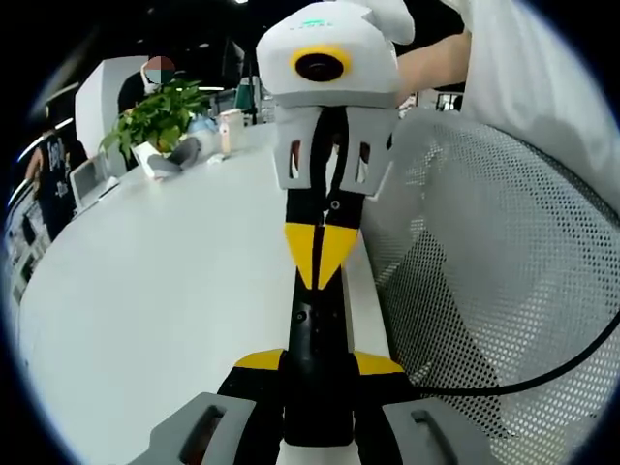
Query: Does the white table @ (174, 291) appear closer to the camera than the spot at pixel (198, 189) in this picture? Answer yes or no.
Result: yes
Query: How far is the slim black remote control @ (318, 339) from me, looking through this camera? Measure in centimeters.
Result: ~12.0 cm
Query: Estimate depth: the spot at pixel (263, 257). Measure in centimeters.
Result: ~20.0 cm
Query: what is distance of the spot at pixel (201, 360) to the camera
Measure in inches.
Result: ~4.6 in
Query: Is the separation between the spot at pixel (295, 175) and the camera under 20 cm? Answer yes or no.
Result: yes
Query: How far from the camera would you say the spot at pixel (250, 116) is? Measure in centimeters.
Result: ~145.7 cm
